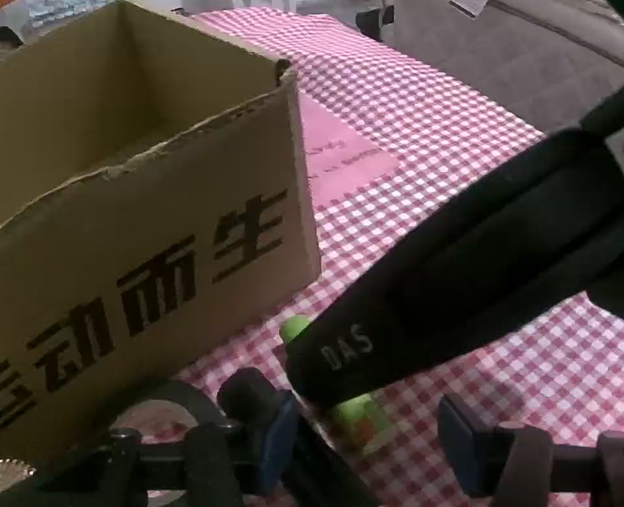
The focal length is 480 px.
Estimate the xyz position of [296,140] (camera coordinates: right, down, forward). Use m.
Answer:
(-0.006, -0.040, 0.167)

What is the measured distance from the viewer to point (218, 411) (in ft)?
0.577

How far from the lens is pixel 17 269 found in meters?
0.125

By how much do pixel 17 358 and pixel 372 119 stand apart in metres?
0.264

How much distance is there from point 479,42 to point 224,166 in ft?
1.896

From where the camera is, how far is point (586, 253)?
0.207 ft

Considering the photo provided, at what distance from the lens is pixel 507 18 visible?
0.528 metres

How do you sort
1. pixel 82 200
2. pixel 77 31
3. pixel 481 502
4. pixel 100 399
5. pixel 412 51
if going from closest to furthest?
pixel 82 200 → pixel 481 502 → pixel 100 399 → pixel 77 31 → pixel 412 51

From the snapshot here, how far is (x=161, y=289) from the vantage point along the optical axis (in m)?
0.169

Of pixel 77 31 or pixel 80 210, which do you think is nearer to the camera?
pixel 80 210

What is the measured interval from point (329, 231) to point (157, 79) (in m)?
0.155

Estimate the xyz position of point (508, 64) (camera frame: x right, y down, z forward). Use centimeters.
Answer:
(25.4, -25.8, 57.4)

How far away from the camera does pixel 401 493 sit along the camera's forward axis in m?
0.158

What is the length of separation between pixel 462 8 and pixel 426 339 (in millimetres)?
613

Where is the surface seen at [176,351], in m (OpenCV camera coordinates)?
(-0.058, 0.040, 0.195)

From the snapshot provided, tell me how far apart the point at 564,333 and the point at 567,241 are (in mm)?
155

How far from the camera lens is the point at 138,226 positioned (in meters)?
0.147

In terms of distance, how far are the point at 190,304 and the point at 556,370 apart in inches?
6.04

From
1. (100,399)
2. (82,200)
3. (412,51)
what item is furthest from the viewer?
(412,51)

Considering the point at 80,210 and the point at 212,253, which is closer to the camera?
the point at 80,210

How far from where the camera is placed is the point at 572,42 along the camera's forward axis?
463 mm

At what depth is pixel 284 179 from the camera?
176 millimetres

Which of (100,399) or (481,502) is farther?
(100,399)
